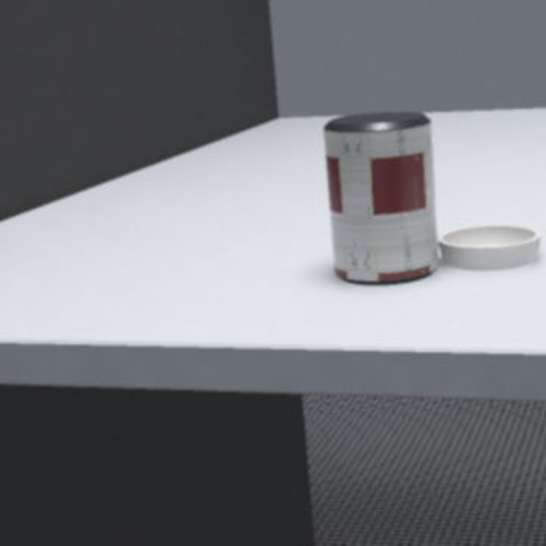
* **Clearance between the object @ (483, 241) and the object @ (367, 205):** 0.4 cm
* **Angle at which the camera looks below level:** 14 degrees
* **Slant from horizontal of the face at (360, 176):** 90 degrees
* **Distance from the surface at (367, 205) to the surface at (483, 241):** 13.2 cm
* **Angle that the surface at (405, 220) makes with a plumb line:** 0 degrees
